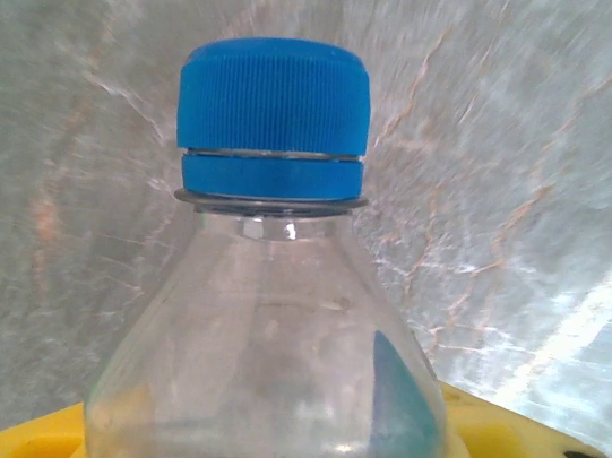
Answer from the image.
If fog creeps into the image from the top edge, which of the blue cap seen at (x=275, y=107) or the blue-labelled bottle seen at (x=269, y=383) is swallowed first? the blue cap
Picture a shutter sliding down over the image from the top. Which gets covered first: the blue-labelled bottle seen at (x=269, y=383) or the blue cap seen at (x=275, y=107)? the blue cap
